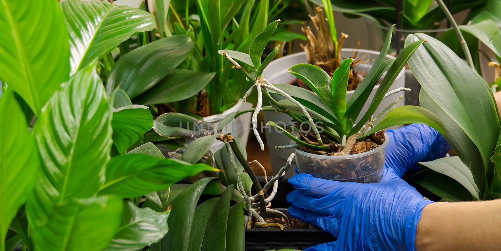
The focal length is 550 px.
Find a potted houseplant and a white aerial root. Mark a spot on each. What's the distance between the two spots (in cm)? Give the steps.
Potted houseplant: pixel (333, 109), depth ≈ 72.5 cm
White aerial root: pixel (298, 104), depth ≈ 67.7 cm
Difference across the image ≈ 5.0 cm
Depth difference = 72.5 - 67.7 = 4.8 cm
Total distance = √(difference across the image² + depth difference²) = √(5.0² + 4.8²) = 6.9 cm
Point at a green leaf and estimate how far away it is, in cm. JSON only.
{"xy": [71, 143], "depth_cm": 49.5}
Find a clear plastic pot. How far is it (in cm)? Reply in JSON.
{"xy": [344, 165], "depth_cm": 72.2}
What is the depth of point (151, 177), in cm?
50.5
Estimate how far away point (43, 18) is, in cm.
53.6
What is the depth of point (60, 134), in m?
0.50
